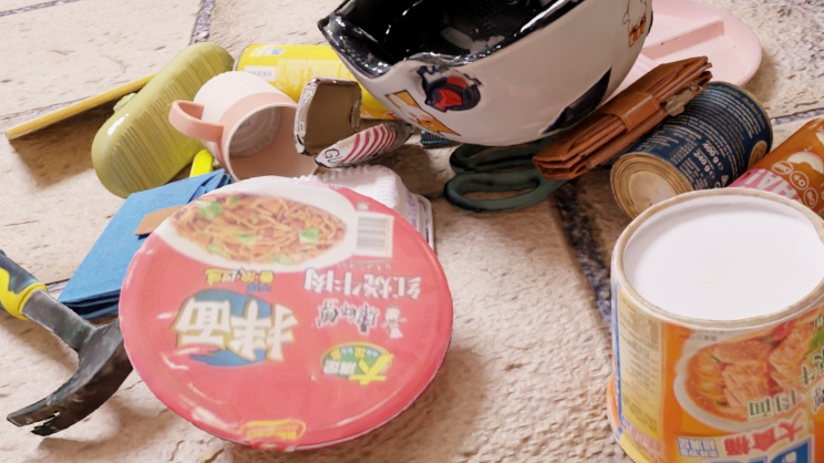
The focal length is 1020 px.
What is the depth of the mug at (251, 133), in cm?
86.7
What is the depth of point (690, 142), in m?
0.71
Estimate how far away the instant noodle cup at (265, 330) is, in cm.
62.5
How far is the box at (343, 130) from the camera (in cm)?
82.0
